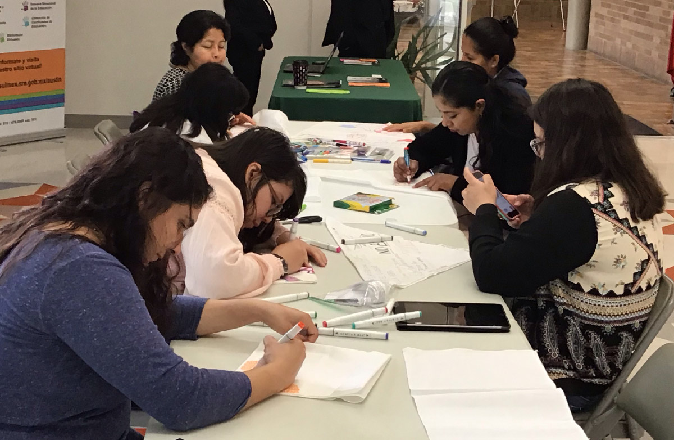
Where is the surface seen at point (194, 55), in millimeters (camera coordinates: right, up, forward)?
(-756, 869, 3896)

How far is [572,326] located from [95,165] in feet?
3.74

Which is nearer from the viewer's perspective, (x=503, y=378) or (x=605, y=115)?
(x=503, y=378)

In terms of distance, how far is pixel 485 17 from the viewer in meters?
3.55

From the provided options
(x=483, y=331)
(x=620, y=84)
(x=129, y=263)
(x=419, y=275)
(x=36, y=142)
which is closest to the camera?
(x=129, y=263)

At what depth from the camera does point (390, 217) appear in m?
2.25

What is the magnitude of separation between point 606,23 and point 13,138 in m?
8.32

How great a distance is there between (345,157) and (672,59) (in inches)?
195

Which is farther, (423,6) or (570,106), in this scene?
(423,6)

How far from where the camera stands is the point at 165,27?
19.5 ft

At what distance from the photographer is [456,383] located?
1.28 meters

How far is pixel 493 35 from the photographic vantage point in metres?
3.37

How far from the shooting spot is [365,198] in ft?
7.82

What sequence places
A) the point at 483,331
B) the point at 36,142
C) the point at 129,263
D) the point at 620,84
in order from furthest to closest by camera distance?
the point at 620,84, the point at 36,142, the point at 483,331, the point at 129,263

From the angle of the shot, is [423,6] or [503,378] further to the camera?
[423,6]

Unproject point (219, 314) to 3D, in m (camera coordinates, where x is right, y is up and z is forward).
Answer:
(-0.23, -0.19, 1.44)

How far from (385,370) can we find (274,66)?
5.13m

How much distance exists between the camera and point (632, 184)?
5.51 feet

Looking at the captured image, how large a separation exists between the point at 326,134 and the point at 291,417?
222 centimetres

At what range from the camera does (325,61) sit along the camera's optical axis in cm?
480

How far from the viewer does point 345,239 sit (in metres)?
2.00

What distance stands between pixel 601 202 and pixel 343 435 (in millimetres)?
862

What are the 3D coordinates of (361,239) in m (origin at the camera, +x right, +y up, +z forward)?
(0.07, -0.05, 2.01)
